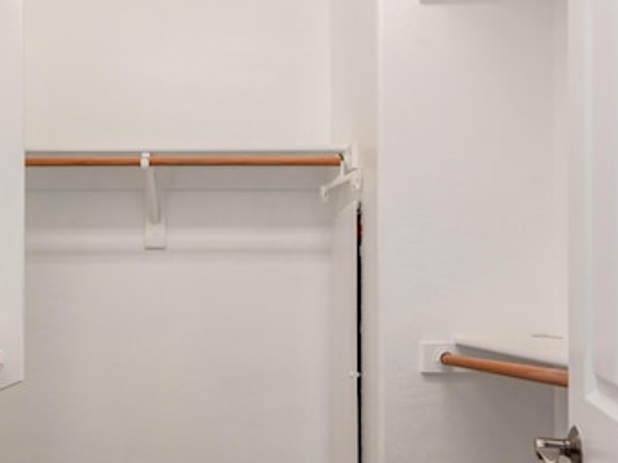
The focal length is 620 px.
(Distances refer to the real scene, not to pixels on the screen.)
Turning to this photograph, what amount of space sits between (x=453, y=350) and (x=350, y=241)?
1.44ft

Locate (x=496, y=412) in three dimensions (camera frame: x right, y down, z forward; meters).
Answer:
(0.49, 0.48, 1.70)

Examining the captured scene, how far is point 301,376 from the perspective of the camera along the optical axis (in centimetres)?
229

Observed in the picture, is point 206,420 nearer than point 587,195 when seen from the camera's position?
No

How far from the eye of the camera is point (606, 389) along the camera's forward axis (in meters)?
0.81

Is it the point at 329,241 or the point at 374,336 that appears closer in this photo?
the point at 374,336

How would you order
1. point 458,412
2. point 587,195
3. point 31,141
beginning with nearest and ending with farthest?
point 587,195 < point 458,412 < point 31,141

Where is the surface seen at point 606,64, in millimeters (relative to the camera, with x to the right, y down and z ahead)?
(344, -193, 812)

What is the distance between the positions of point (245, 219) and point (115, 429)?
0.91 meters

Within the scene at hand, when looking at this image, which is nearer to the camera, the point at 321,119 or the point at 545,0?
the point at 545,0

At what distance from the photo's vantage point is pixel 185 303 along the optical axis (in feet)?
7.39

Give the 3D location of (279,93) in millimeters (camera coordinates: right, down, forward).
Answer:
(-119, -509, 2386)

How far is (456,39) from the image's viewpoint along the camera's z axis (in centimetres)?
178

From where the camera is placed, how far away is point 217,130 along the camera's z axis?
7.68 feet

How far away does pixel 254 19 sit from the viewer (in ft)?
7.85

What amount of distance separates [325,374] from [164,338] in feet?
2.01

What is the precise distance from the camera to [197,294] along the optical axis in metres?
2.26

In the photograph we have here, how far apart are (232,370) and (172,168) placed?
778 millimetres

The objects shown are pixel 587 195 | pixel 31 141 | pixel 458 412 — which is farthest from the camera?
pixel 31 141

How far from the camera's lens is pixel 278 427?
226 cm

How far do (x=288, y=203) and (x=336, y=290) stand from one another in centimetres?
39

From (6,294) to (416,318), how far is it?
106cm

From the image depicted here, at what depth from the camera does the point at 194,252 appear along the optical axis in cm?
227
